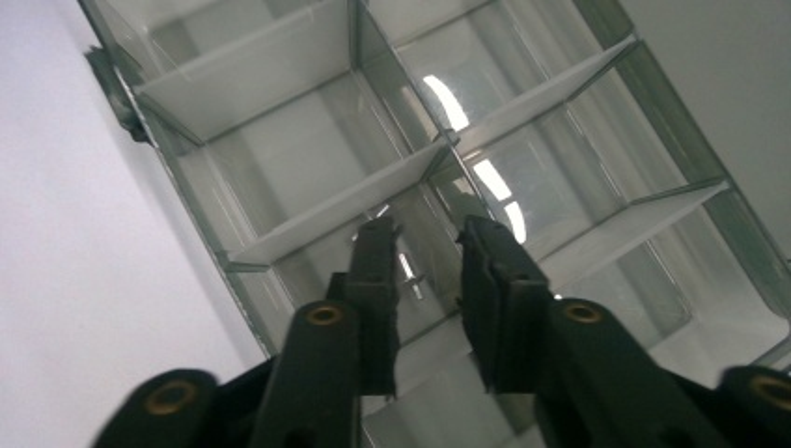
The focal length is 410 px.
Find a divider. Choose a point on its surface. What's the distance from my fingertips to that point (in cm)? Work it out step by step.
Where the fingertips would meet: at (426, 247), depth: about 11.2 cm
Divider: at (400, 176), depth: about 11.4 cm
Forward = object depth - fingertip depth = 11.4 - 11.2 = 0.2 cm
Right of the fingertips: about -0.7 cm
Down from the fingertips: about -2.0 cm
Total distance = sqrt(forward^2 + right^2 + down^2) = sqrt(0.2^2 + (-0.7)^2 + (-2.0)^2) = 2.1 cm
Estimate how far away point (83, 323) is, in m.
0.133
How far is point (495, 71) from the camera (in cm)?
15.5
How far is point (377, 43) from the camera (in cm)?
11.4
